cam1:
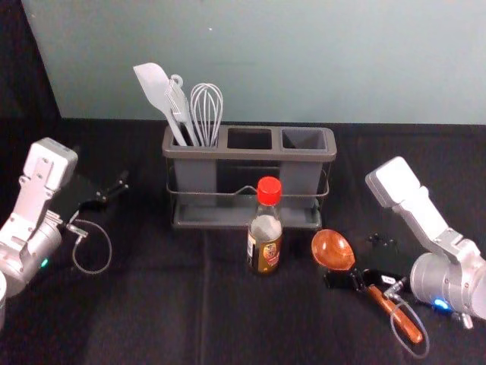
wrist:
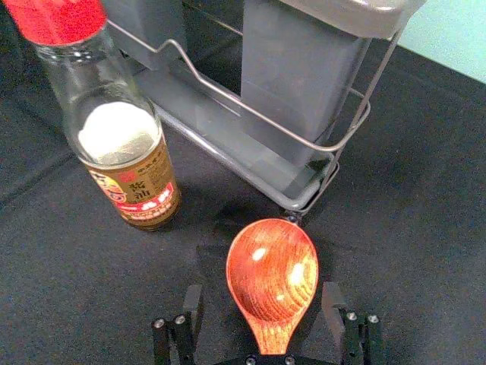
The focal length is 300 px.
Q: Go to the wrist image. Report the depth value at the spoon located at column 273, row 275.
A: About 0.202 meters
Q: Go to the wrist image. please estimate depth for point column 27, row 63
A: About 0.310 meters
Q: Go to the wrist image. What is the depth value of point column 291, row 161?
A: About 0.209 meters
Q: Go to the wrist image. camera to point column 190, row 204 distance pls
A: About 0.236 meters
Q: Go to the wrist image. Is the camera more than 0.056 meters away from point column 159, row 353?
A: Yes
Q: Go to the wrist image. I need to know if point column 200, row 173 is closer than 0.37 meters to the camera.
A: Yes
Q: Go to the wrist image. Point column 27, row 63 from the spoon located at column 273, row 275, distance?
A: About 0.327 meters
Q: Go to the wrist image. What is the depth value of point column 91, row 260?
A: About 0.209 meters
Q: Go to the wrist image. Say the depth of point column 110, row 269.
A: About 0.207 meters
